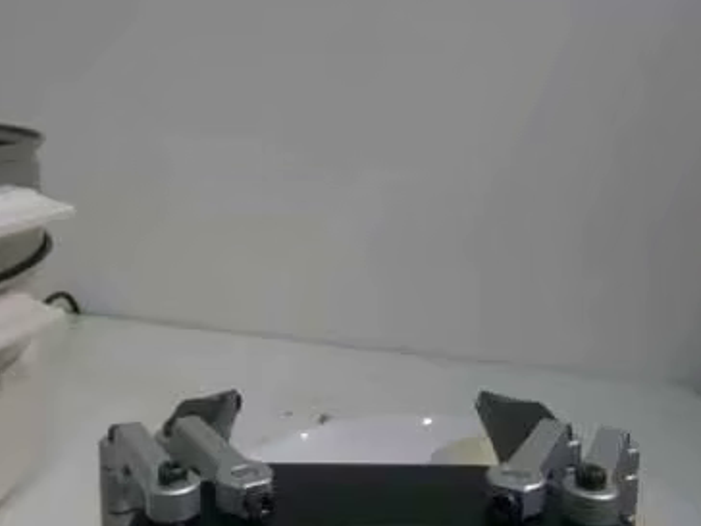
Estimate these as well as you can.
The distance from the camera to point [10, 324] comes out to 12.7 inches.
The estimated depth of point [97, 251] from the camera is 26.3 inches.
Looking through the camera, point [56, 78] is about 25.1 inches away.
The camera is separated from point [482, 158] by 22.4 inches.
